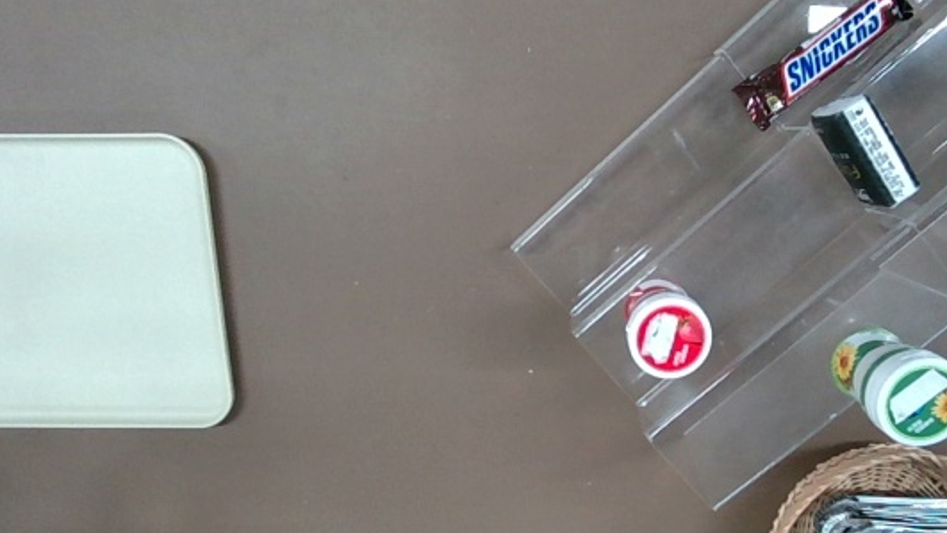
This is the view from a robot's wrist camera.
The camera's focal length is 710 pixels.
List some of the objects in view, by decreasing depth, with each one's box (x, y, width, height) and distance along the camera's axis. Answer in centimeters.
1. small black box: [811, 94, 107, 113]; 42.5 cm
2. white red bottle: [624, 280, 89, 100]; 41.6 cm

